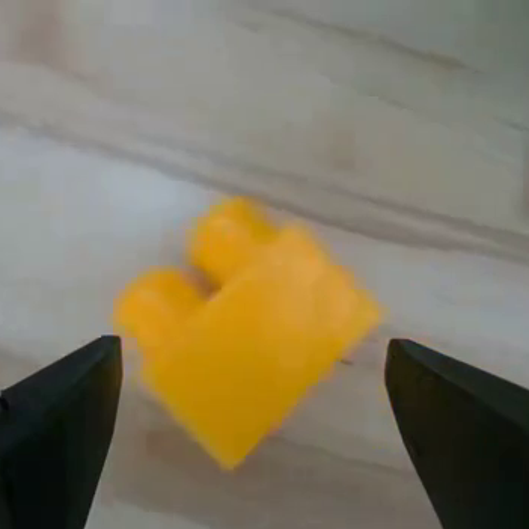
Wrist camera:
How far ahead, along the approach direction, is the orange-yellow brick at [247, 324] from the gripper fingers? Round it.
The orange-yellow brick at [247, 324]: 2 centimeters.
